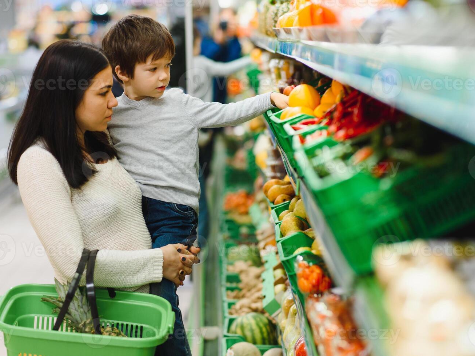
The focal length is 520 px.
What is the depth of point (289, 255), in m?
1.603
